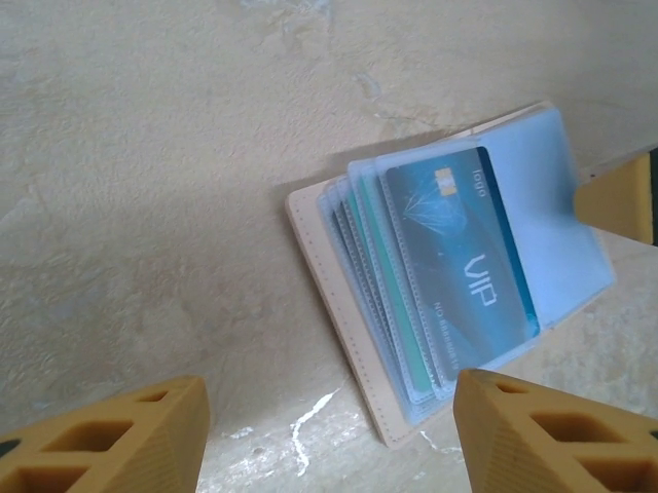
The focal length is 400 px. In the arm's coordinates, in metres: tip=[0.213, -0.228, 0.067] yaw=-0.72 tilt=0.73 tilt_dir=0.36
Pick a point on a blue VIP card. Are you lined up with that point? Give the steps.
Blue VIP card: at (450, 226)
Spot straight below the gripper: (268, 364)
Error right in the picture: about 0.072 m
Error up in the picture: about 0.053 m
Picture right, in the arm's axes = (cos(yaw), sin(yaw)) = (cos(-0.72), sin(-0.72)) = (0.752, -0.659)
Picture up, in the arm's axes = (-sin(yaw), cos(yaw)) = (0.659, 0.752)
Move = error right * picture right + error up * picture up = 0.072 * (0.752, -0.659) + 0.053 * (0.659, 0.752) = (0.089, -0.008) m
New position = tip + move = (0.213, -0.228) + (0.089, -0.008) = (0.302, -0.236) m
Distance to move = sqrt(0.089^2 + (-0.008)^2) = 0.089 m
Lined up (within 0.02 m)? 0.089 >= 0.02, so no
